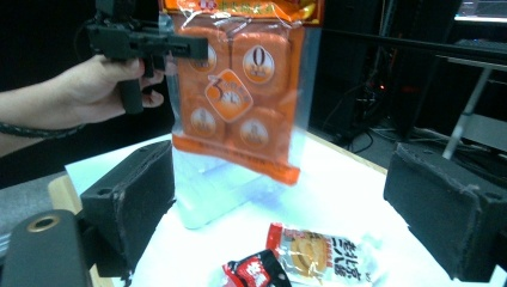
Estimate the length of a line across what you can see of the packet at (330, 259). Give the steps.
Physical size ≈ 14.2 cm
Endpoints: (273, 250), (381, 268)
Size in pixels = √((381 - 273)² + (268 - 250)²) = 109 px
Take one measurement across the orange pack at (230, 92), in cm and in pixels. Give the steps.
Physical size ≈ 15.7 cm
Endpoints: (178, 92), (311, 92)
Size in pixels = 311 - 178 = 133 px
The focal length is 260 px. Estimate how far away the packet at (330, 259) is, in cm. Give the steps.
Distance from the camera = focal length × physical size / size in pixels = 260 × 14.2 / 109 = 33.9 cm
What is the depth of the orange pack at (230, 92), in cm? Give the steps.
Distance from the camera = focal length × physical size / size in pixels = 260 × 15.7 / 133 = 30.7 cm
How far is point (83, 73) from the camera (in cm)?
29.1
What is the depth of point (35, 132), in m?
0.303
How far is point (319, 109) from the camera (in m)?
1.765
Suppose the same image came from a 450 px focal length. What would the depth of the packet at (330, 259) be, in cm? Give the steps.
Distance from the camera = focal length × physical size / size in pixels = 450 × 14.2 / 109 = 58.6 cm
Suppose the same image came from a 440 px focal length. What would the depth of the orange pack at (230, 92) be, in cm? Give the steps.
Distance from the camera = focal length × physical size / size in pixels = 440 × 15.7 / 133 = 51.9 cm
